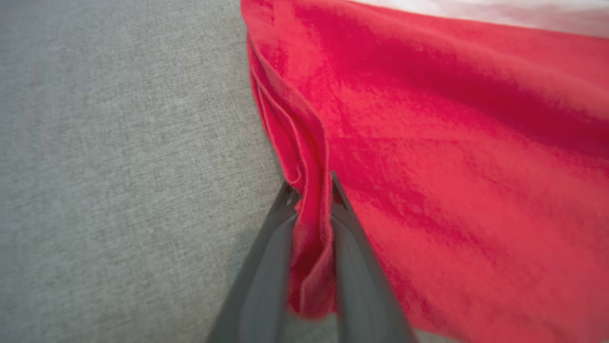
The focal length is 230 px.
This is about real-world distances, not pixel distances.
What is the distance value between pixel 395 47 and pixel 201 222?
0.368 ft

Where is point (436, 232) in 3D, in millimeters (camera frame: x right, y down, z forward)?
(48, 25, 84)

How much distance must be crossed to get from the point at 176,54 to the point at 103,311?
11.0 centimetres

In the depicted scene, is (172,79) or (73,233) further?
(172,79)

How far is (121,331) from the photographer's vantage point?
0.072 meters

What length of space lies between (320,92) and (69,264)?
4.60 inches

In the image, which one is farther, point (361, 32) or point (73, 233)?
point (361, 32)

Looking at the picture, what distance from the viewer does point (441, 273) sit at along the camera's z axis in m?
0.081

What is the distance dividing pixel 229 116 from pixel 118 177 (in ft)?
0.163

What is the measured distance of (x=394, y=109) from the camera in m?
0.102

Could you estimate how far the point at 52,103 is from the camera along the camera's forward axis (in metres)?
0.098

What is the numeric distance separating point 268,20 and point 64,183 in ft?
0.377

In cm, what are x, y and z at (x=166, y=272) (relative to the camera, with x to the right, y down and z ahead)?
(-4.9, 3.8, 7.9)

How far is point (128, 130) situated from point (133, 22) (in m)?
0.065

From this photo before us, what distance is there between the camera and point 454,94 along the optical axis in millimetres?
103

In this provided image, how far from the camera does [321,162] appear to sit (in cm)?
9.1

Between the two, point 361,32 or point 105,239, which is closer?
point 105,239

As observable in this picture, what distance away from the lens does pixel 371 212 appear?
85 mm

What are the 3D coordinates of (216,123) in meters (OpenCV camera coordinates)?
(-0.038, -0.017, 0.099)

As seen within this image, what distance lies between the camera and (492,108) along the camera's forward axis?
4.00 inches

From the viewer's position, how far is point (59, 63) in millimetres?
105
